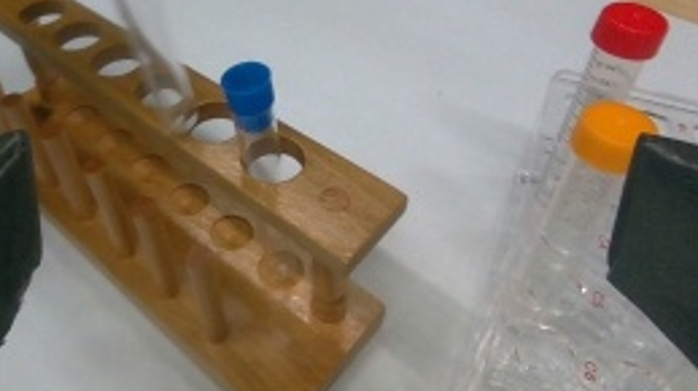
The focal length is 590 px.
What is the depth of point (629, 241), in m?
0.084
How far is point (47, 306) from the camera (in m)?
0.265
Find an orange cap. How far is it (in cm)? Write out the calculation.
Pixel: (610, 128)
Opposite edges: (587, 163), (632, 106)
Size in pixels = sqrt((632 - 587)**2 + (163 - 106)**2) = 73 px
Actual size ~ 2.2 cm
Depth = focal length * actual size / size in pixels = 590 * 2.2 / 73 = 17.8 cm
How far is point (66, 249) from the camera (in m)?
0.287
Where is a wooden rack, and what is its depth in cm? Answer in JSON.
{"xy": [230, 249], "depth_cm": 26.6}
